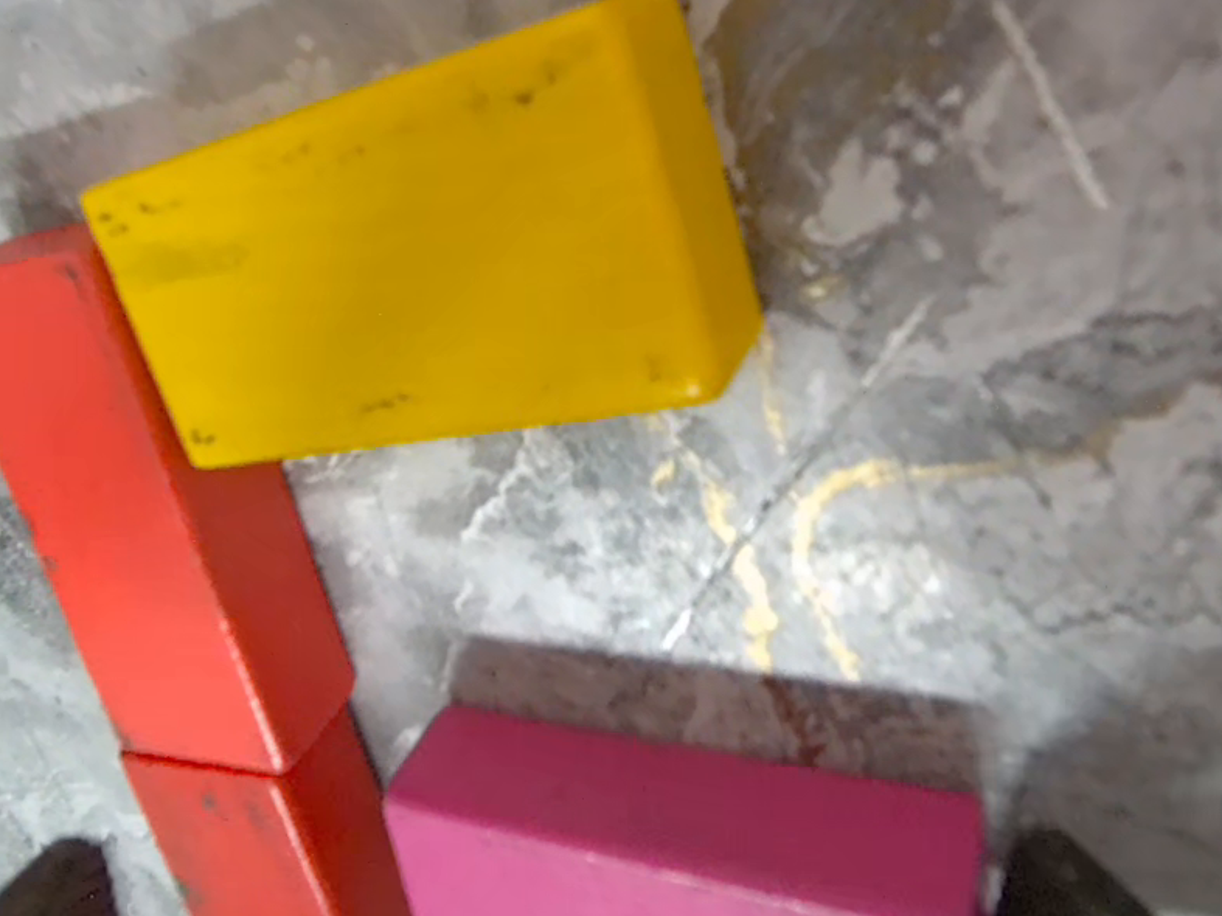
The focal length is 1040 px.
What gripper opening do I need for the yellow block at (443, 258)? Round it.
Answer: For the yellow block at (443, 258), the width is 3 centimeters.
